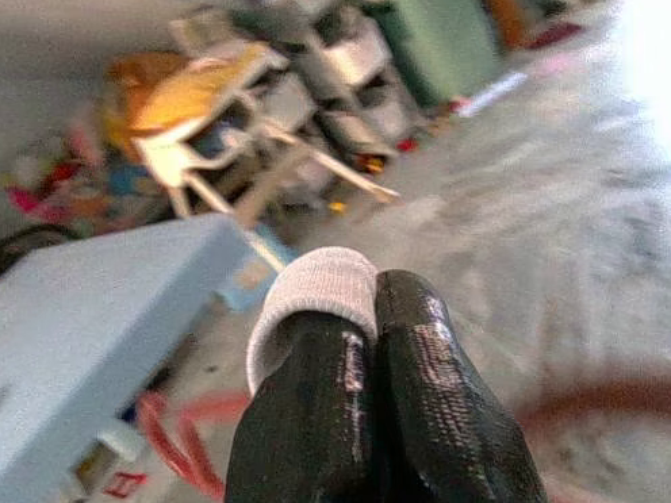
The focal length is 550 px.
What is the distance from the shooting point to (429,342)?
2.84 inches

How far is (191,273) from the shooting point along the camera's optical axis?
49.3 centimetres

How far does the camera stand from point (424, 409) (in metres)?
0.06

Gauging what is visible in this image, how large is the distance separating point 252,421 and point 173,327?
1.425 ft

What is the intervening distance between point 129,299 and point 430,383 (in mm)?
484

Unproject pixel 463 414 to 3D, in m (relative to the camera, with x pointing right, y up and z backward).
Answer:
(0.015, -0.019, -0.062)

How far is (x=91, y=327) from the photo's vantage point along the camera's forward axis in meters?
0.51

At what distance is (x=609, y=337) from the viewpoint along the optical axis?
3.279ft

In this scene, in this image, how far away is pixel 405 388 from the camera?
0.215 feet

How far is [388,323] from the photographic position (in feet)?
0.26

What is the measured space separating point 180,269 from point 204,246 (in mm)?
33

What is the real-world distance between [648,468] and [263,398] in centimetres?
94.6

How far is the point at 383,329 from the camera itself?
7.7 cm

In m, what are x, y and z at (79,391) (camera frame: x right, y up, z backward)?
(-0.205, -0.112, -0.424)

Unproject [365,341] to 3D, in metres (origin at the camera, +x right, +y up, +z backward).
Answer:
(0.004, -0.012, -0.074)

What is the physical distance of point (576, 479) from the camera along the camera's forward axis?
85.4cm
